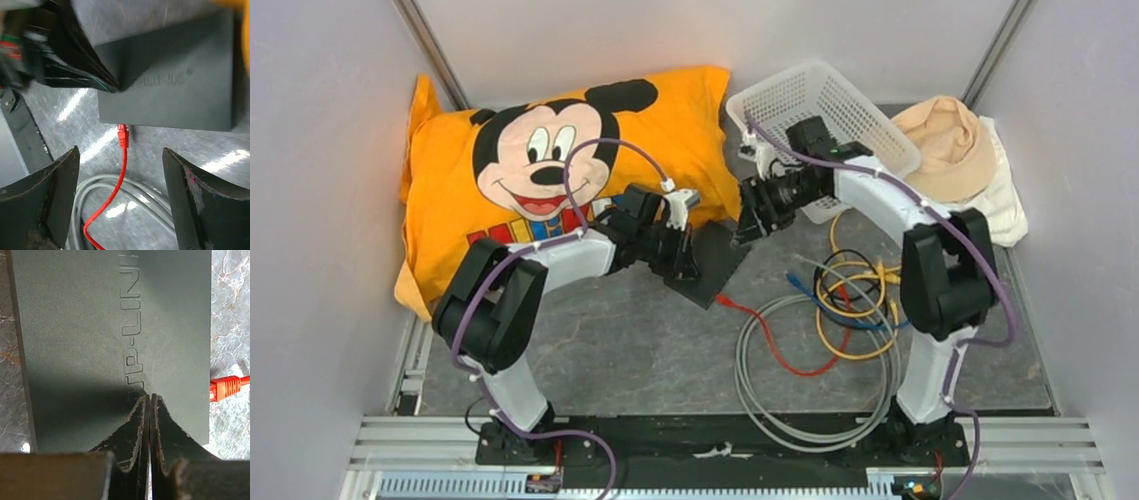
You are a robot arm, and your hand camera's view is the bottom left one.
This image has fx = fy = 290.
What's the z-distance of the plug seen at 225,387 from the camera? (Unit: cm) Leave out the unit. 18.6
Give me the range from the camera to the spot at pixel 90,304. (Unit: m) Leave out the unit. 0.132
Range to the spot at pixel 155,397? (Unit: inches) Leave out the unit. 5.7
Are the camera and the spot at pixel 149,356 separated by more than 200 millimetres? no
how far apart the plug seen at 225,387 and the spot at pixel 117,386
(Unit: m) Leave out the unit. 0.080
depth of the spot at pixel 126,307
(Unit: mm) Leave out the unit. 139
